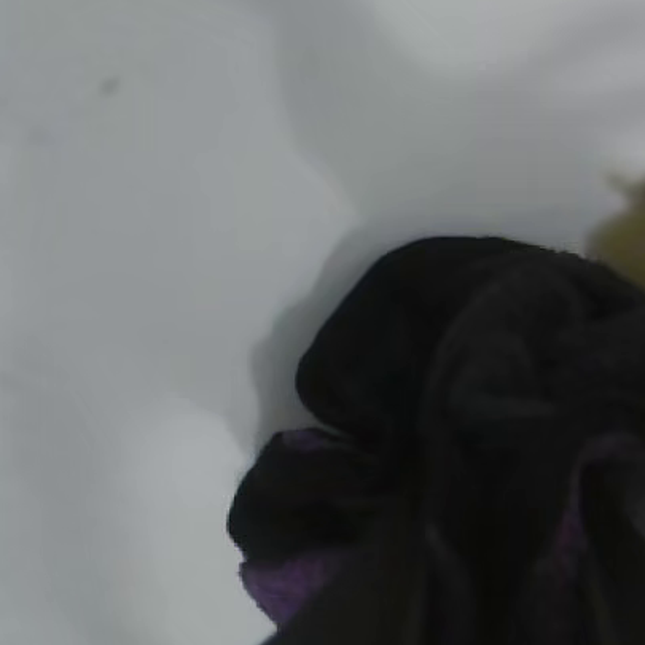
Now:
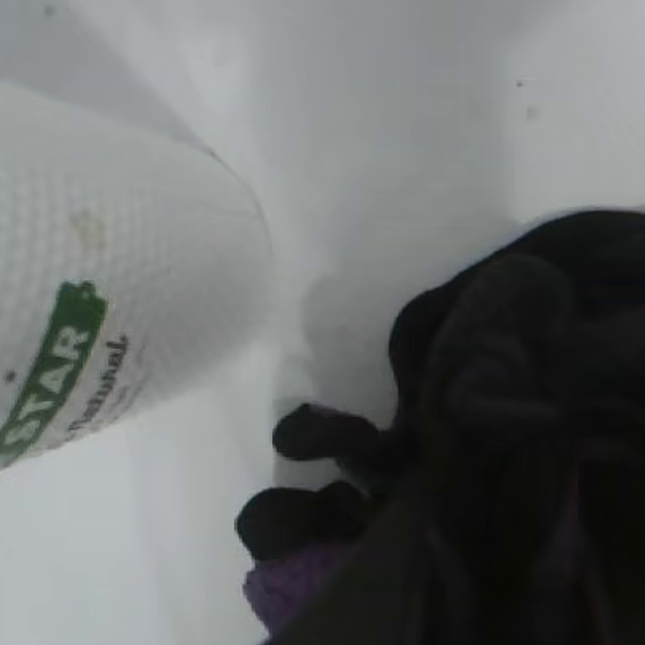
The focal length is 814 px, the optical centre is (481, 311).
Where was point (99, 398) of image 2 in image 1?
out of view
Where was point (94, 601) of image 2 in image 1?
out of view
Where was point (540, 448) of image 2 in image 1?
moved
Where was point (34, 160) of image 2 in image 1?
out of view
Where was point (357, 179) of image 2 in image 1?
out of view
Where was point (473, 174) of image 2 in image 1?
out of view
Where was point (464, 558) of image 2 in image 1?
on the gripper
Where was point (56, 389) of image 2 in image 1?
out of view
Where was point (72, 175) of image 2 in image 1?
out of view
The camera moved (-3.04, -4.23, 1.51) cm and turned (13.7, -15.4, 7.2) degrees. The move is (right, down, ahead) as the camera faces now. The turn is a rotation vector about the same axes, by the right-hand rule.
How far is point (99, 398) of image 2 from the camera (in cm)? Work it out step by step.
In image 1: out of view, so can't triangulate
Depth ≈ 12.9 cm
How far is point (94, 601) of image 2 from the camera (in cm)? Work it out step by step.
In image 1: out of view, so can't triangulate
Depth ≈ 18.9 cm
